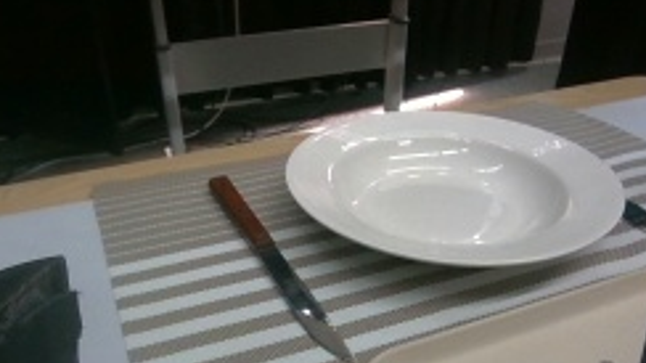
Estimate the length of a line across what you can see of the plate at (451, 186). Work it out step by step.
Physical size ≈ 20.6 cm
Edge pixels: (286, 167), (620, 209)
Size in the image = √((620 - 286)² + (209 - 167)²) = 337 px
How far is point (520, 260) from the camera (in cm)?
29.0
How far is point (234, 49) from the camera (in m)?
1.704
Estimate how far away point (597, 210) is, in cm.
34.1
